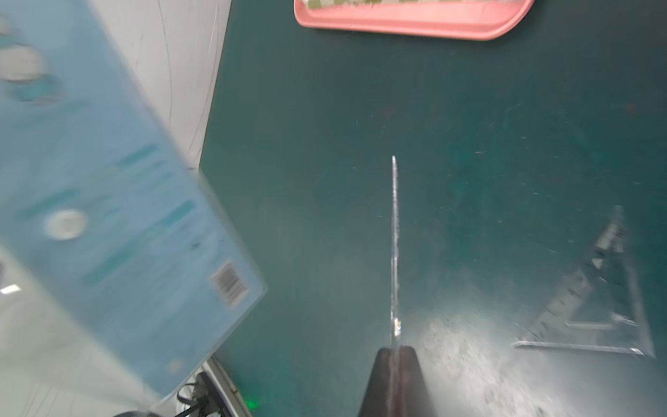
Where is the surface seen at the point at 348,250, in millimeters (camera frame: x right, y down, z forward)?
(19, 41, 354)

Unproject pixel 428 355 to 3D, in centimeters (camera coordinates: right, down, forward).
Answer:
(8.4, 11.9, 27.9)

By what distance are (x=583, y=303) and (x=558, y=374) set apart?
0.162 feet

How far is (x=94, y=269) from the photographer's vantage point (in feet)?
0.543

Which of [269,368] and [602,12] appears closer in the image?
[602,12]

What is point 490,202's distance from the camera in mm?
239

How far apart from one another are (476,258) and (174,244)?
20.7 centimetres

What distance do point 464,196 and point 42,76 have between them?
0.823 ft

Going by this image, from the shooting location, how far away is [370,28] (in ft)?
1.073

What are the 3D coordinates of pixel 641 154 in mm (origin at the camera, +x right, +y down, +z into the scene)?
(192, -31, 169)

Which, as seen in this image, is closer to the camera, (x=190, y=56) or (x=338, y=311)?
(x=338, y=311)

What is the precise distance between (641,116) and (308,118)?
0.335 meters

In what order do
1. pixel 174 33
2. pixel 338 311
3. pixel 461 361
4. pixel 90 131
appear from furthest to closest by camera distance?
pixel 174 33, pixel 338 311, pixel 461 361, pixel 90 131

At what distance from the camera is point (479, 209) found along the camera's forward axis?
247mm

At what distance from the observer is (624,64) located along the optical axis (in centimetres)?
17.5

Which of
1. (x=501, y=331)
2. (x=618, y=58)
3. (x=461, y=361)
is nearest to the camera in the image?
(x=618, y=58)

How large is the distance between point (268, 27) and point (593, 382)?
0.543m

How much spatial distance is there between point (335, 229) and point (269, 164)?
162mm

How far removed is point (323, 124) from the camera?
1.288 feet

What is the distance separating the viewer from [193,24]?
0.577 meters

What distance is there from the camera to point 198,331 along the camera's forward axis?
8.14 inches

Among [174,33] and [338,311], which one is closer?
[338,311]

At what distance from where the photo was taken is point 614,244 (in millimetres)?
180
